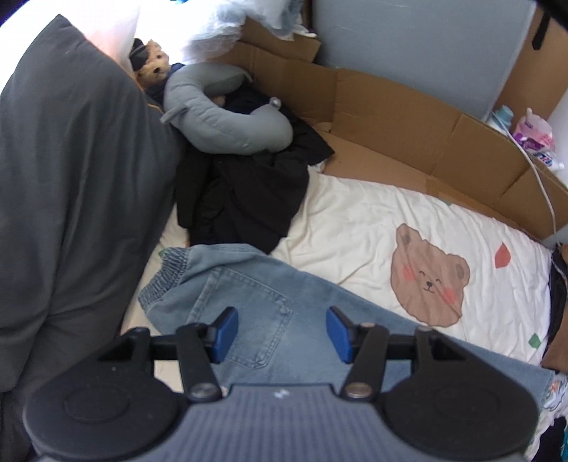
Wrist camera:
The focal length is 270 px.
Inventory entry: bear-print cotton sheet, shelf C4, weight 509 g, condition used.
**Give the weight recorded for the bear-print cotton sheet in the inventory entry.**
509 g

**depth from camera for the dark grey duvet seen at (71, 178)**
About 0.313 m

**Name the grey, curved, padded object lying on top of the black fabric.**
A neck pillow

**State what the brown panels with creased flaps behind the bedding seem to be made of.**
Cardboard

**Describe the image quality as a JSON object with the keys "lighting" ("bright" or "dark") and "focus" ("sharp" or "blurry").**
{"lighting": "bright", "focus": "sharp"}

**How much farther into the scene does the cream bear-print sheet seen at (355, 220) lie than the grey neck pillow seen at (227, 117)?**
About 0.117 m

